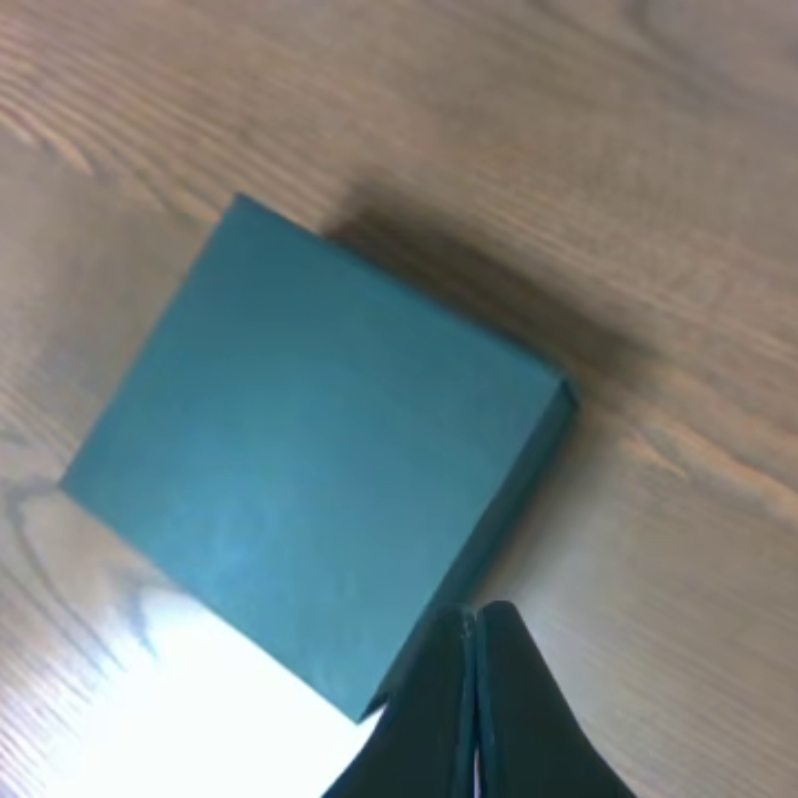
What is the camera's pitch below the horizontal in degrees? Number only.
69

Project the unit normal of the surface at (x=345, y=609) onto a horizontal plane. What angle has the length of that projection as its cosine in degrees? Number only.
89

